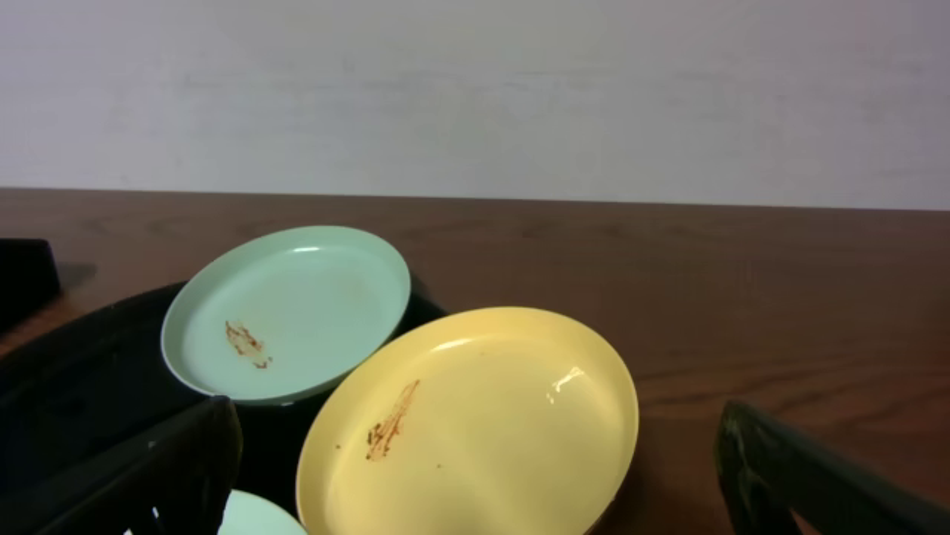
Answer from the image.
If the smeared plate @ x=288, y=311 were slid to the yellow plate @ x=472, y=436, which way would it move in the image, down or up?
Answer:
down
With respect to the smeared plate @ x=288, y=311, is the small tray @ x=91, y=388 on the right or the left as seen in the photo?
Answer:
left
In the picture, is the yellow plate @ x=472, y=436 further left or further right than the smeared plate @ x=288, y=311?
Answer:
right
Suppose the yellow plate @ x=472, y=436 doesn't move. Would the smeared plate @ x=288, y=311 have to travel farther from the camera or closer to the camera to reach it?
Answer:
closer
